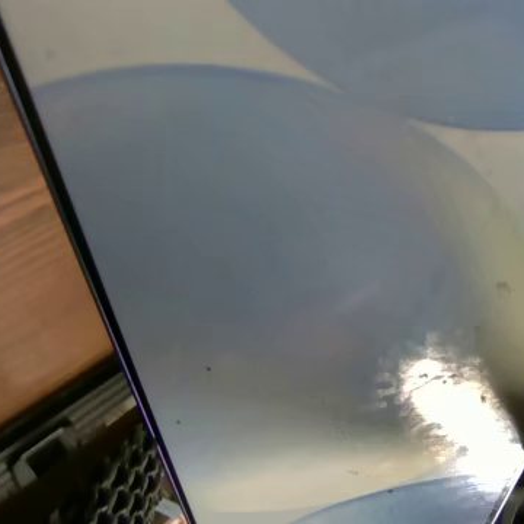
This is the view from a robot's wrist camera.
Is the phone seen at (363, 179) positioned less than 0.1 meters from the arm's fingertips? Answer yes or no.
Yes.
